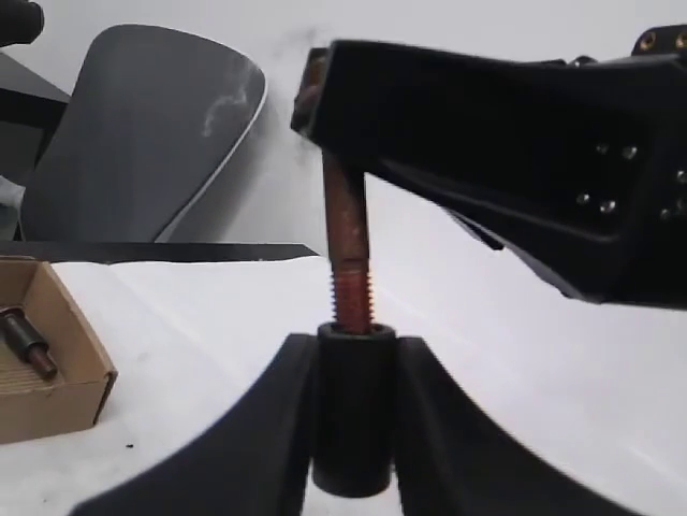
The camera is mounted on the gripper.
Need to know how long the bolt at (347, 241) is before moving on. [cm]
close to 3.6 centimetres
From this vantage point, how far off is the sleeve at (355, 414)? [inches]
About 4.2 inches.
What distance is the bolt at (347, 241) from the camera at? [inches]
Depth: 4.4 inches.
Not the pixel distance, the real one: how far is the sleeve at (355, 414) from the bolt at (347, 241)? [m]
Estimated: 0.035 metres.
